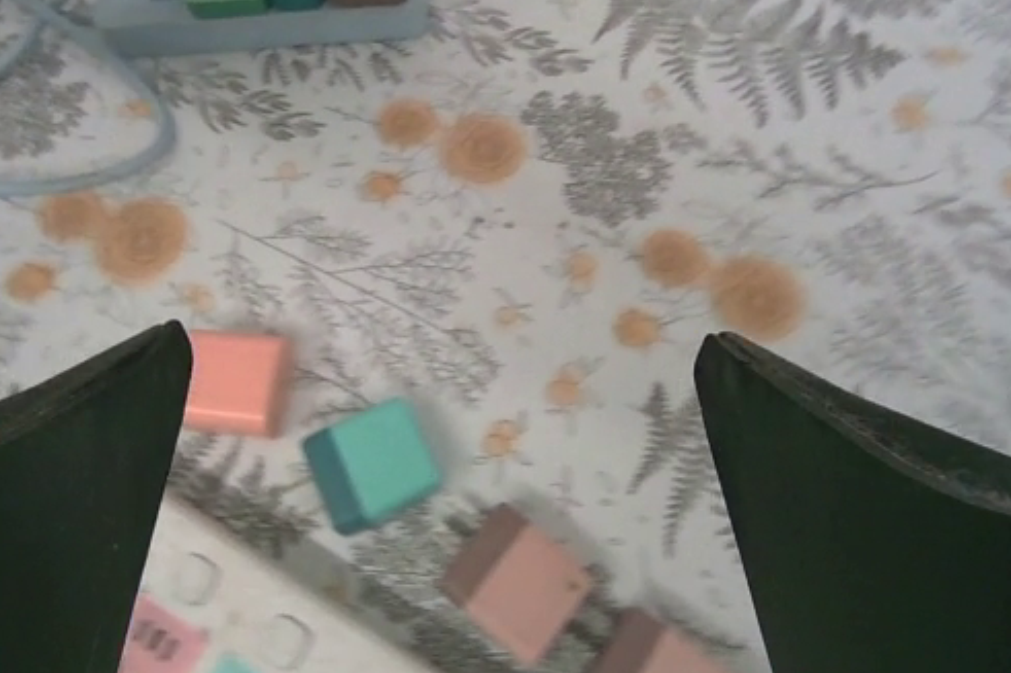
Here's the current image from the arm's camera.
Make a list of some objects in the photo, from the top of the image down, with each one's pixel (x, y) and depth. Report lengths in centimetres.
1. pink cube block: [239, 383], 33.4 cm
2. teal cube block: [367, 468], 31.7 cm
3. pink cube block: [517, 583], 29.8 cm

